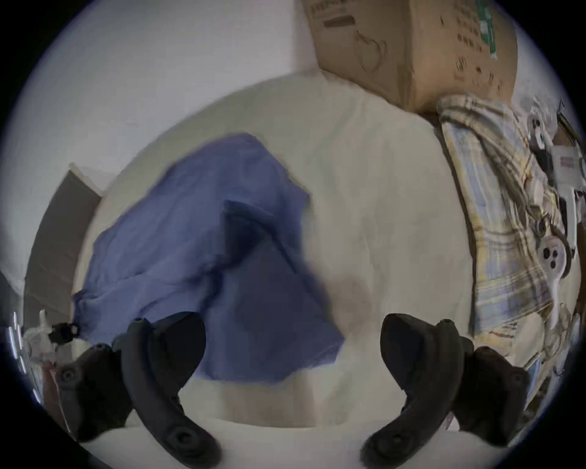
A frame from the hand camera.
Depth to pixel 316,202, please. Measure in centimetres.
Roughly 18.0 centimetres.
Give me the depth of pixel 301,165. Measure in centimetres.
The depth is 21.1 centimetres.
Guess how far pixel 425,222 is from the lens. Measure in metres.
It's about 0.141 metres away.
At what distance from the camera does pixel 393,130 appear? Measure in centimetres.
I'd estimate 21.0 centimetres.
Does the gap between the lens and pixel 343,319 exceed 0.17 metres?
No.
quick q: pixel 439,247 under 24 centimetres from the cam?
Yes.
